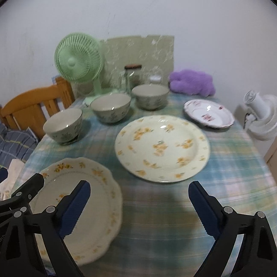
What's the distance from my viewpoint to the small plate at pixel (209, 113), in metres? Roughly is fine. The camera is 0.41 metres from the small plate at pixel (209, 113).
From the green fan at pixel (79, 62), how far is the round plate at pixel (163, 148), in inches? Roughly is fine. My estimate is 16 inches.
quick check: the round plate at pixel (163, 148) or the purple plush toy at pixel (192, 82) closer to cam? That's the round plate.
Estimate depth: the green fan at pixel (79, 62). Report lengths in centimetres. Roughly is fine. 37 centimetres or so.
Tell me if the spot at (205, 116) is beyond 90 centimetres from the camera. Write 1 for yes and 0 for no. 0
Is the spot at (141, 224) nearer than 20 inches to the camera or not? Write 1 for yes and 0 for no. 1
